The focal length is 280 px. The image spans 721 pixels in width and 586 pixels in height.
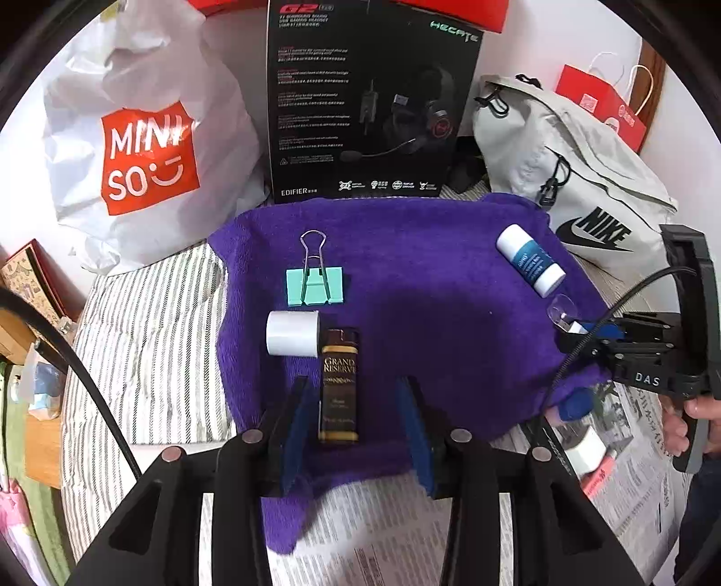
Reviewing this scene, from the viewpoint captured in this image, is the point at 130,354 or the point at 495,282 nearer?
the point at 130,354

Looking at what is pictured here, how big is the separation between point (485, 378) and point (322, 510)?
14.1 centimetres

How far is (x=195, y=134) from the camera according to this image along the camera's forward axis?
133 mm

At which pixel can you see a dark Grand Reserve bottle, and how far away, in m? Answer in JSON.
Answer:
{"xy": [339, 388], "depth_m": 0.160}

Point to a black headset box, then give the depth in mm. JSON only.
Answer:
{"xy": [374, 99], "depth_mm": 208}

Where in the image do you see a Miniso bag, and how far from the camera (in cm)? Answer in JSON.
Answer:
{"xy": [144, 149], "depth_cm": 12.3}

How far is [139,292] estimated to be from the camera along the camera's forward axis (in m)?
0.204

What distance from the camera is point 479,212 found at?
10.35 inches

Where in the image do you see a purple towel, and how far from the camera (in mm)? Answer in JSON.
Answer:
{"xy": [405, 271], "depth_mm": 235}

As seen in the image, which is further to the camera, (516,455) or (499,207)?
(499,207)

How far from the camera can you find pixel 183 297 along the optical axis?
8.13 inches

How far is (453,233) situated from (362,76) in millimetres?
184

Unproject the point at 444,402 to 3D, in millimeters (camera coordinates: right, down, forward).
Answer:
(58, 58, 169)

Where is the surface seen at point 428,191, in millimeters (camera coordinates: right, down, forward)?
(92, -155, 319)

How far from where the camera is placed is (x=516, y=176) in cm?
26.5

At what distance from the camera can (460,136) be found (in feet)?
1.112

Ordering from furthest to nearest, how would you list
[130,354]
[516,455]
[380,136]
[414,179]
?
[414,179] > [380,136] > [130,354] > [516,455]

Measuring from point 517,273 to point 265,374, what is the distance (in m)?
0.253

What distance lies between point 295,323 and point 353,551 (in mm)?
142

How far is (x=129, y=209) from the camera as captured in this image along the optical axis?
152 millimetres

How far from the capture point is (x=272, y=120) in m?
0.203

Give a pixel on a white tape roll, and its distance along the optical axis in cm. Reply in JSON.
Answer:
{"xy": [293, 332], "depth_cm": 16.1}

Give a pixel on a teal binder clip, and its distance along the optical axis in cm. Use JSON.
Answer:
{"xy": [314, 284], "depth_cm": 20.0}
